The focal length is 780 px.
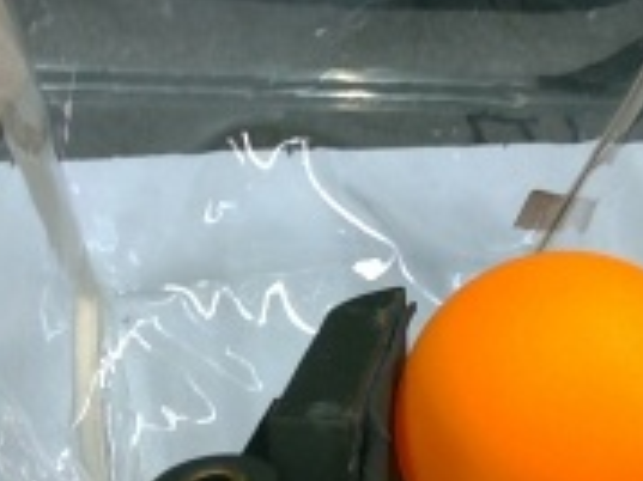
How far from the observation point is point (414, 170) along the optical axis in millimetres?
427

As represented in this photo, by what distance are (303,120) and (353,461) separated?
0.297 metres

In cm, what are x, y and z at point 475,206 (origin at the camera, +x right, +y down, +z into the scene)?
(8.4, -1.9, 41.9)

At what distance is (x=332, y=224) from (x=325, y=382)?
304mm

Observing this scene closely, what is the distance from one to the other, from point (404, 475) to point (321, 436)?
0.021 meters

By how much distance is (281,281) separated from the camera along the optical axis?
1.216 ft

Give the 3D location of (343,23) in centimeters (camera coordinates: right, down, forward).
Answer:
(1.0, -8.3, 31.2)

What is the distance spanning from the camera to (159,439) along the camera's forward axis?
33.0 cm

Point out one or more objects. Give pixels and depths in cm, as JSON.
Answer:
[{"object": "bag", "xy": [274, 292], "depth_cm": 36.8}, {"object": "orange ball", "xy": [569, 421], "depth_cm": 7.8}]

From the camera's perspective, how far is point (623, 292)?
0.286 feet

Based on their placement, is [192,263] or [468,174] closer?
[192,263]

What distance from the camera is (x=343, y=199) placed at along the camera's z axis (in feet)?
1.287

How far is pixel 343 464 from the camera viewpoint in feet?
0.242

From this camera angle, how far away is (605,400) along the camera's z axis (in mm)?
78

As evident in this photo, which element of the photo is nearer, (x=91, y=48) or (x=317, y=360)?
(x=317, y=360)

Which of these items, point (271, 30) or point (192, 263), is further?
point (192, 263)

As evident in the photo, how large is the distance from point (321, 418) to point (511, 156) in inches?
15.36

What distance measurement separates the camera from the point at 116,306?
0.363 meters
